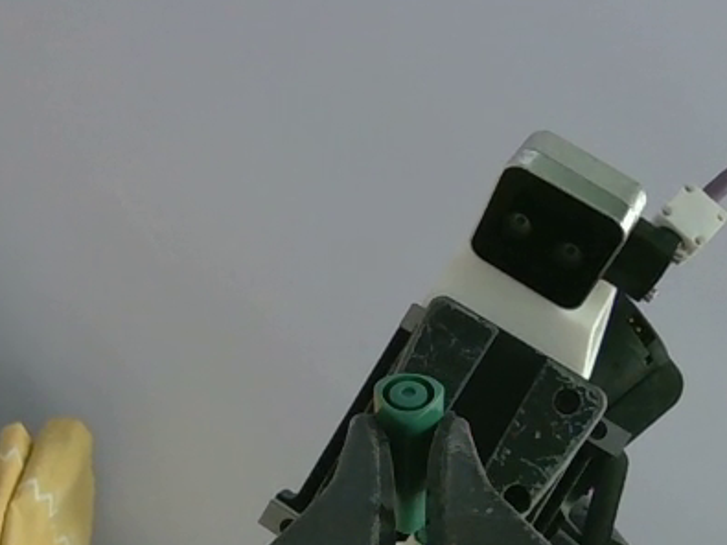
Checking: how far is the spot at pixel (510, 127) from my camera right now? Give it in centimetres. Just the number. 68.8
Depth of the teal cap at (413, 404) from the viewer? Give it in centimetres. Just the number. 13.4
How far into the scene is the spot at pixel (256, 487), counting from the camera? Give it in centimetres. Just the number. 69.7
The spot at pixel (74, 39) is how far from the camera? Give it in centimetres. Just the number. 69.3
Determine the distance from the teal cap at (413, 404) to the spot at pixel (74, 39). Give it in centimetres. Just the number. 64.8
What distance separates the spot at pixel (223, 80) from the camera? Give it in centimetres. Just the number. 69.2
